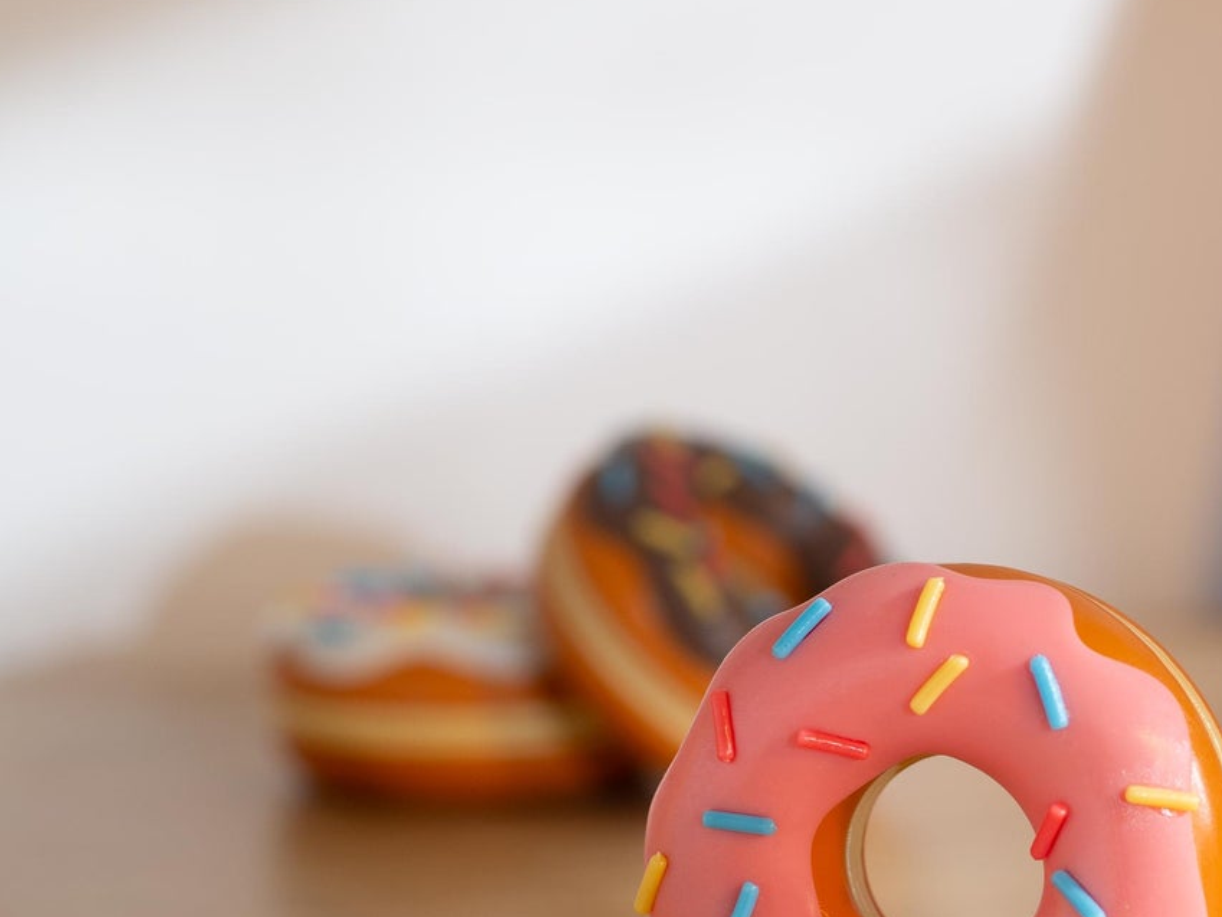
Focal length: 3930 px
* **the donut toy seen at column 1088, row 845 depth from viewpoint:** 33 cm
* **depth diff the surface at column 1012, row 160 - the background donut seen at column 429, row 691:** 17 cm
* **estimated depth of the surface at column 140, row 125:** 64 cm
